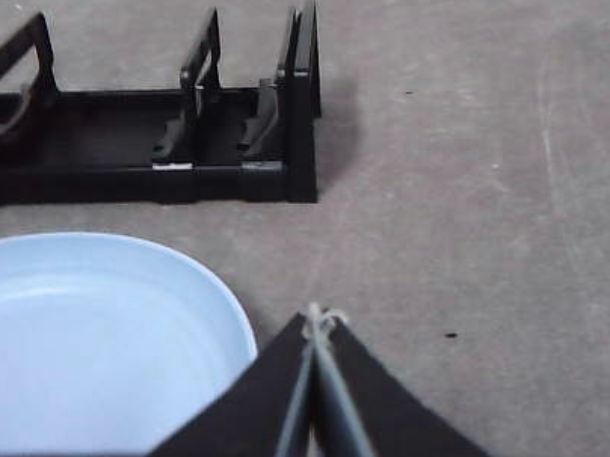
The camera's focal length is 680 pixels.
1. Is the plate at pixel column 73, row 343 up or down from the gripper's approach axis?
down
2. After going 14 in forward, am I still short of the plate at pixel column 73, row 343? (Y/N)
N
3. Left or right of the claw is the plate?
left
